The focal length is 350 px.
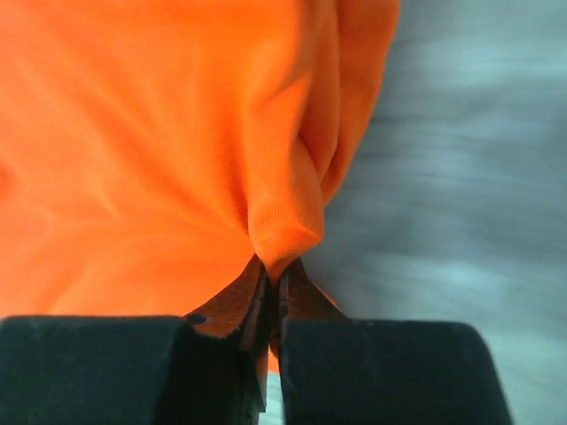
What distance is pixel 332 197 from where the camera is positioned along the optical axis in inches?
5.55

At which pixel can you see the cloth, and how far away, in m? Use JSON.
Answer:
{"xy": [283, 221], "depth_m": 0.119}

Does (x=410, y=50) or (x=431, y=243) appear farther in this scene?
(x=431, y=243)

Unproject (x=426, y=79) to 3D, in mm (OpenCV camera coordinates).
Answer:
(43, -42, 109)

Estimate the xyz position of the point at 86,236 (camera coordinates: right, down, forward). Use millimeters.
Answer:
(-110, 14, 186)

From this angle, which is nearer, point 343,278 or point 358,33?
point 358,33

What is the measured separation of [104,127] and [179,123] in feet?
0.12

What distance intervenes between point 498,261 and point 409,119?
68 mm

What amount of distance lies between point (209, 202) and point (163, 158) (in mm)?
27

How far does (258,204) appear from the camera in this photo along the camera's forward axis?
12.6 cm

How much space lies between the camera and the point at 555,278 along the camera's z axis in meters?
0.13

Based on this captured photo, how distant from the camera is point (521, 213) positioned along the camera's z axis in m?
0.12

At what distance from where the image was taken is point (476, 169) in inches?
4.72

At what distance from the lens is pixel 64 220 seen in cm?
18.5

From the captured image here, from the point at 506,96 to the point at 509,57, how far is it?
1.1 centimetres

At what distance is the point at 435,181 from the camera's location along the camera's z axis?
126 mm

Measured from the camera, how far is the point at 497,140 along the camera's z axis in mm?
113

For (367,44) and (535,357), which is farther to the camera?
(535,357)
